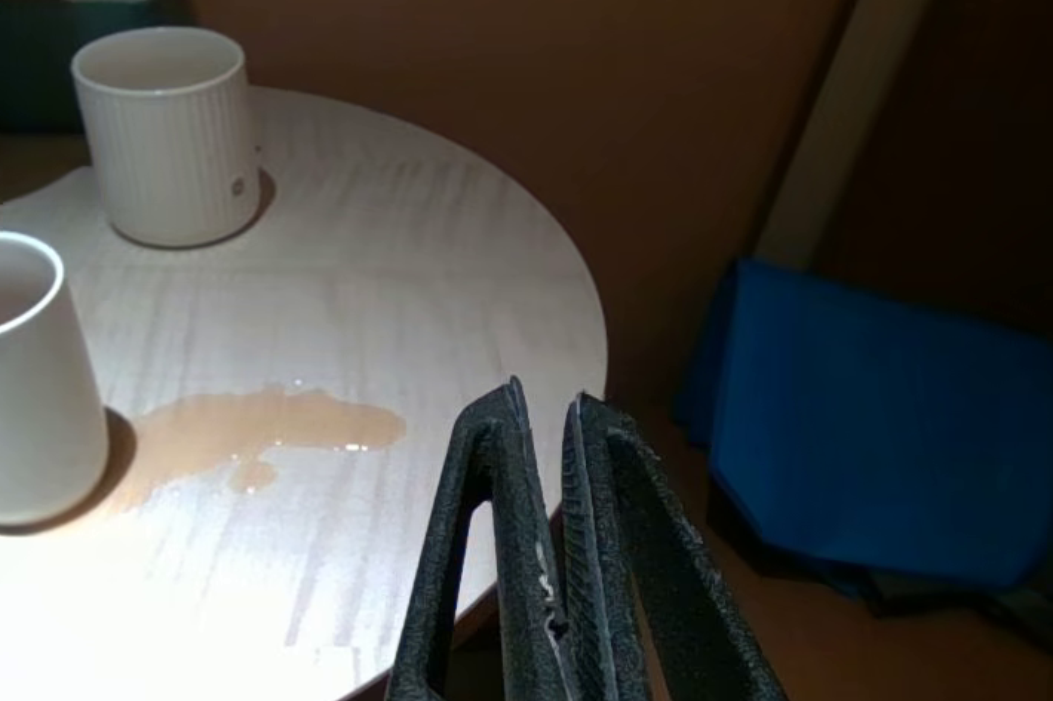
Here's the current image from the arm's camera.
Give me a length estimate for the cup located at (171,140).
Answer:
12.8 centimeters
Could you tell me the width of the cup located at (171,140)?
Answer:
8.8 centimeters
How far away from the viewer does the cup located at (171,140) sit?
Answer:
50.5 centimeters
